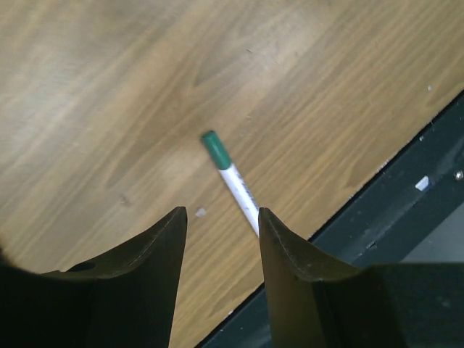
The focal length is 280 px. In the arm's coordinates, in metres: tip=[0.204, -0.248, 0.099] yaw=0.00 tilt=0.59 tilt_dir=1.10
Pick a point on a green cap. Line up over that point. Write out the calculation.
Green cap: at (213, 144)
Going straight down, the gripper lands at: (195, 166)
Gap right in the picture ≈ 0.012 m
Gap up in the picture ≈ 0.019 m
Picture right, in the arm's axes = (cos(yaw), sin(yaw)) = (cos(0.00), sin(0.00)) = (1.000, 0.000)
Picture up, in the arm's axes = (-sin(yaw), cos(yaw)) = (0.000, 1.000)
Move = gap right * picture right + gap up * picture up = 0.012 * (1.000, 0.000) + 0.019 * (0.000, 1.000) = (0.012, 0.019) m
New position = tip + move = (0.204, -0.248) + (0.012, 0.019) = (0.216, -0.229) m
Length of the move = sqrt(0.012^2 + 0.019^2) = 0.022 m
Lined up to begin with (within 0.02 m)? 0.022 >= 0.02, so no
